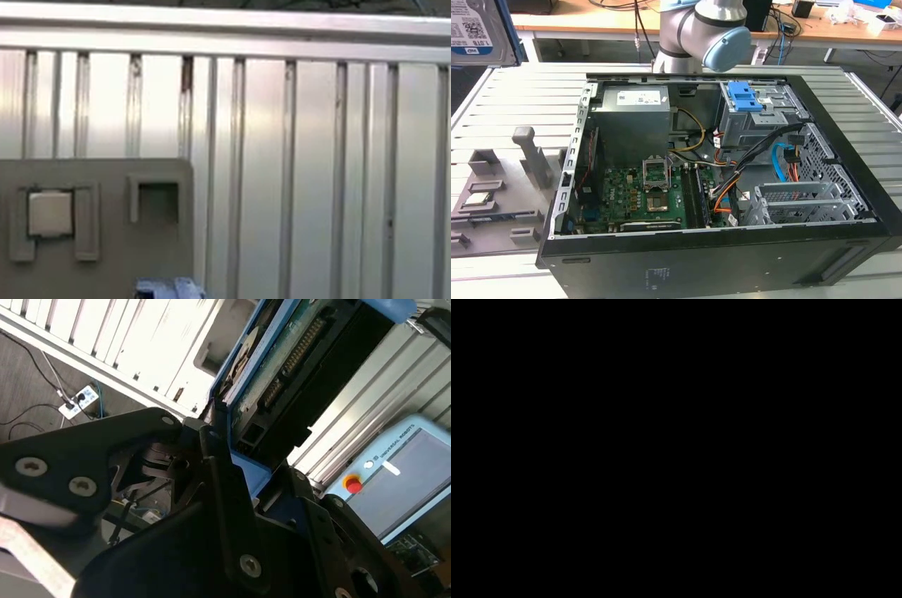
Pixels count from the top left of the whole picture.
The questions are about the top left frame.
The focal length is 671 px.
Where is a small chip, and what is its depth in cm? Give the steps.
Location: (51, 214)
Edges: (50, 190), (50, 237)
Size in the image = 237 − 190 = 47 px
Physical size ≈ 3.5 cm
Depth = focal length × physical size / size in the image = 671 × 3.5 / 47 = 50.0 cm
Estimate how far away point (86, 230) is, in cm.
49.3
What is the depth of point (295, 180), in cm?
51.6
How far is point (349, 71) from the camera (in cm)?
51.8
